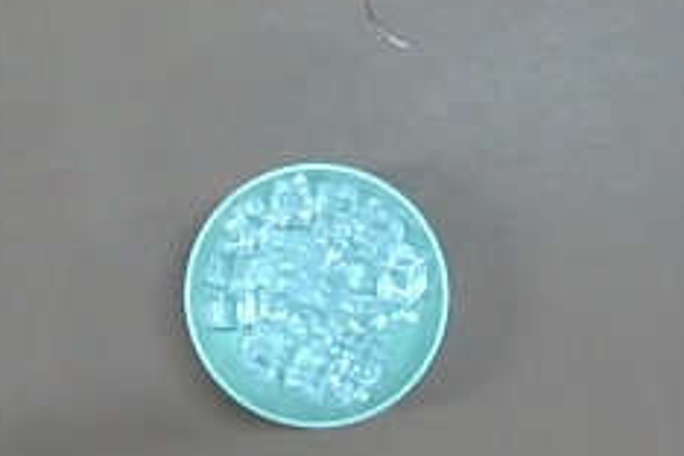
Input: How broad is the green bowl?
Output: Maybe 13.6 cm.
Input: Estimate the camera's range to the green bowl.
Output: Around 59.3 cm.
